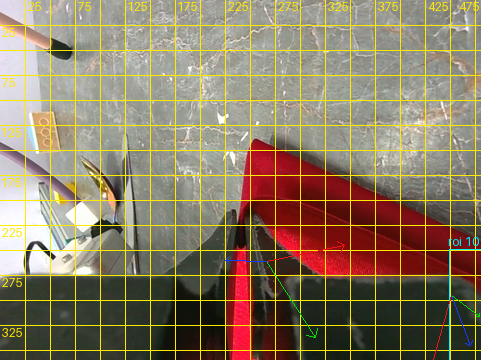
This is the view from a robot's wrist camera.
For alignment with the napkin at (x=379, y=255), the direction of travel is right.
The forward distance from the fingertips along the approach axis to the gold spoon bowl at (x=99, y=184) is 13.9 cm.
